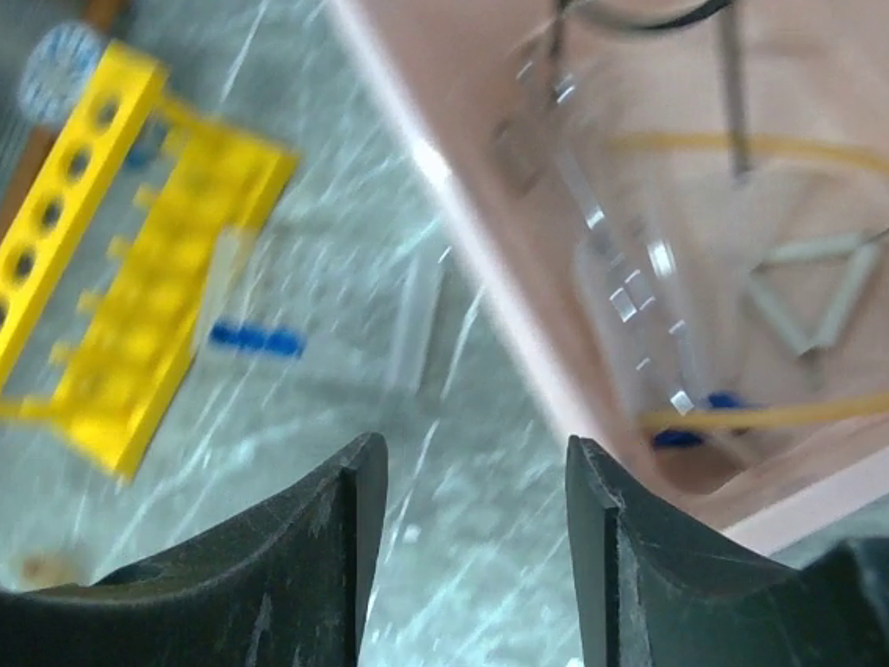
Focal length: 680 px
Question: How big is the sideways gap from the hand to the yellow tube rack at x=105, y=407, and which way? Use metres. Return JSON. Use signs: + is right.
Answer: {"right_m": -0.249}

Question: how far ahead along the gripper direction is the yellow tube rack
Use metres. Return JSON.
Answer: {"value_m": 0.175}

